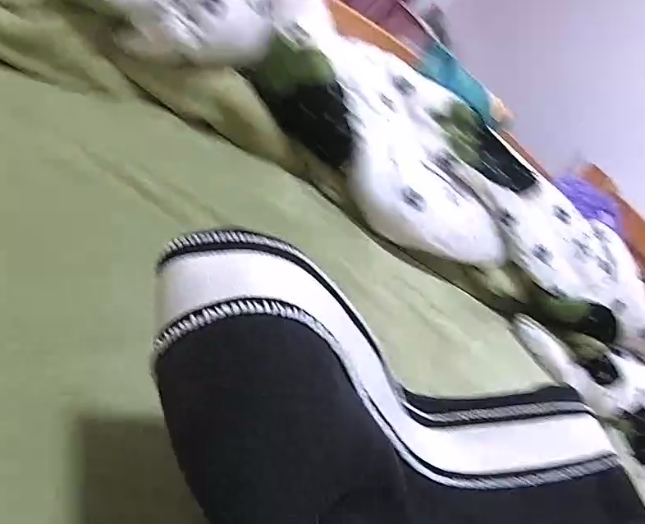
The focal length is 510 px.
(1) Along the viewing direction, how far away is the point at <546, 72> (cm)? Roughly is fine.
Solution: 180 centimeters or so.
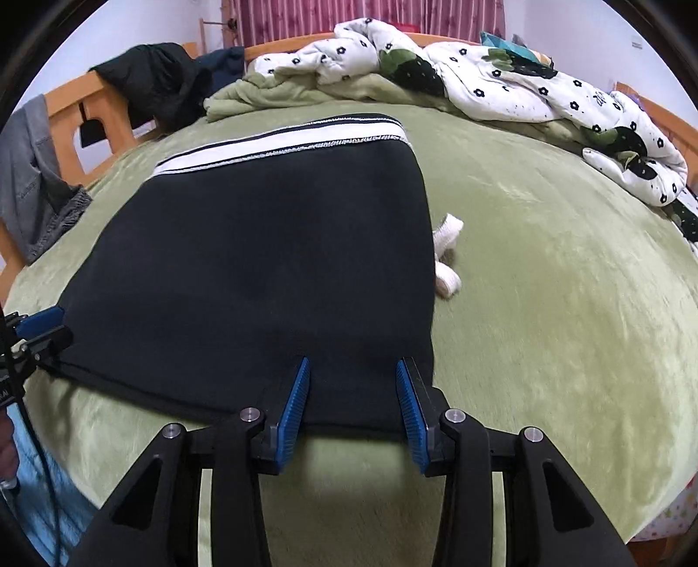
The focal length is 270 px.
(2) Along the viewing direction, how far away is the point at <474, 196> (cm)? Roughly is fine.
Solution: 24 centimeters or so.
